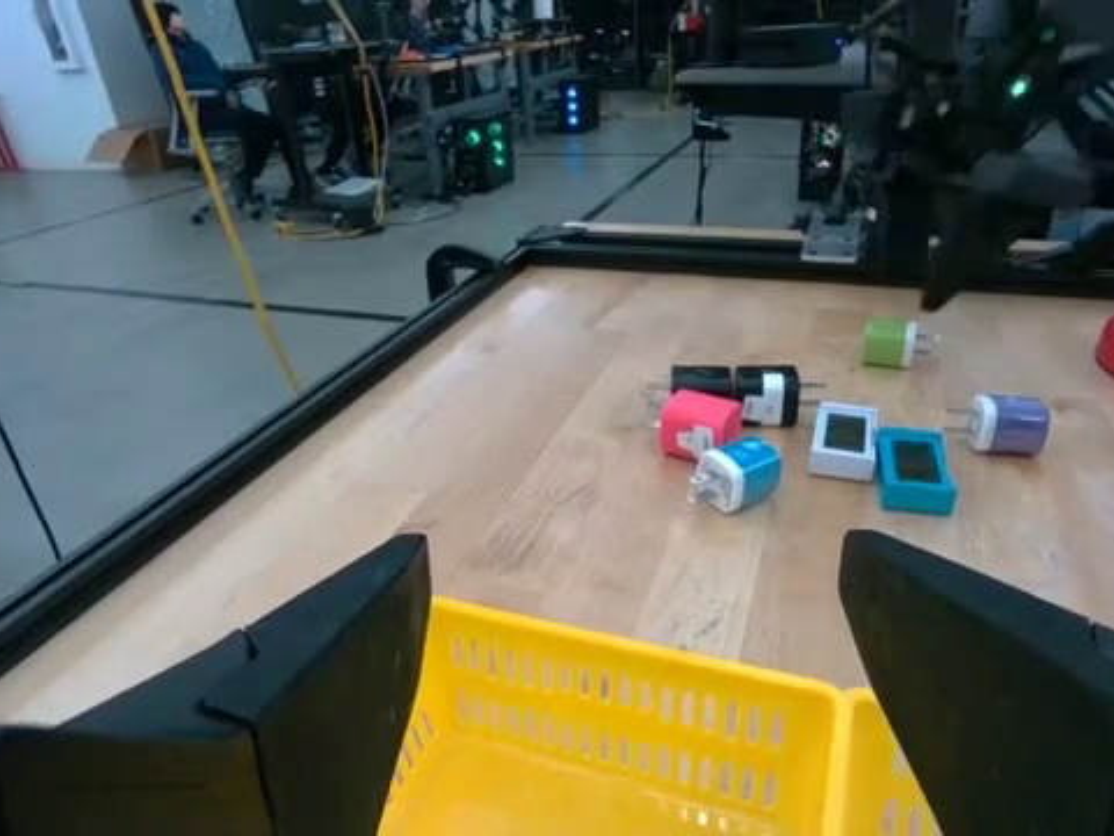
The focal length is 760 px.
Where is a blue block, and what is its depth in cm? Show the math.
Position in the image: (920, 491)
Opposite edges: (880, 471), (948, 471)
Span in the image = 948 − 880 = 68 px
Real span ≈ 3.5 cm
Depth = focal length × real span ÷ span in the image = 760 × 3.5 ÷ 68 = 39.1 cm
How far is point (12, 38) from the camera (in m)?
5.247
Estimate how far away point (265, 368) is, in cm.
262.1
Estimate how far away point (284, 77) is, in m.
3.981
